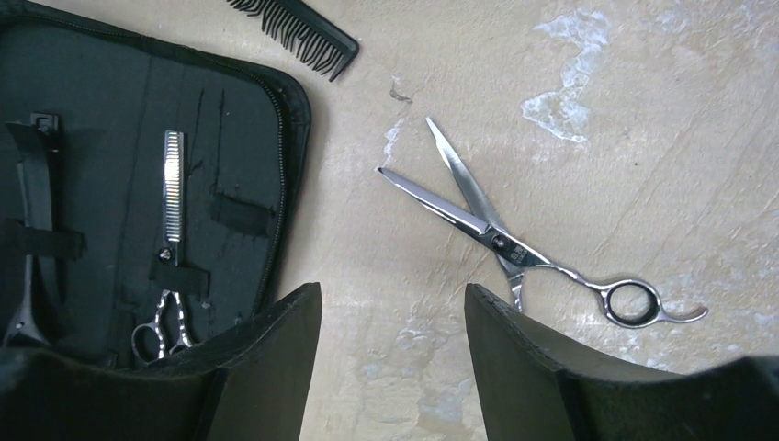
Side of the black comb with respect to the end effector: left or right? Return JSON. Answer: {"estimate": "left"}
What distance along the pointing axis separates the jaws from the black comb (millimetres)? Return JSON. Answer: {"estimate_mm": 137}
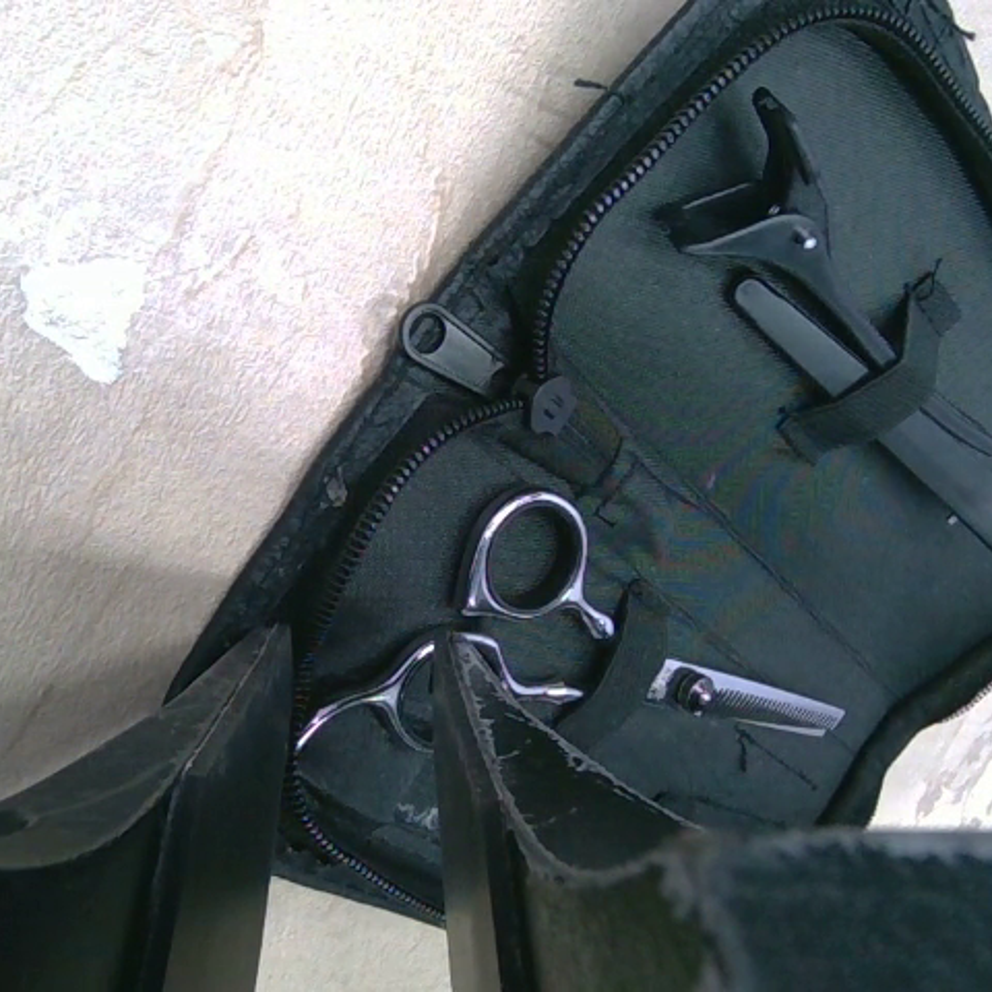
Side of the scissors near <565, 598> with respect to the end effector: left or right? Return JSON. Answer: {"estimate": "right"}
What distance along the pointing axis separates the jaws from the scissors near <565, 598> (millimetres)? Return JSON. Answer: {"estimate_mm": 23}
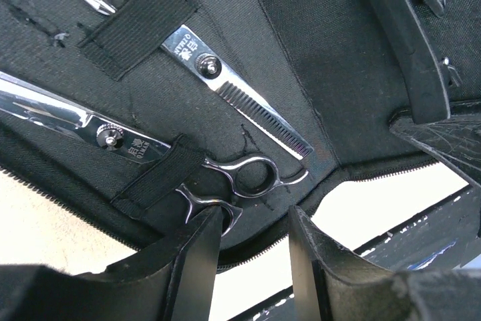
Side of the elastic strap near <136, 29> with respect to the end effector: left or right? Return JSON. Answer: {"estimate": "left"}
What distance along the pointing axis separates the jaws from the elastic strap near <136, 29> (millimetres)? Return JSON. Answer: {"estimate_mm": 18}
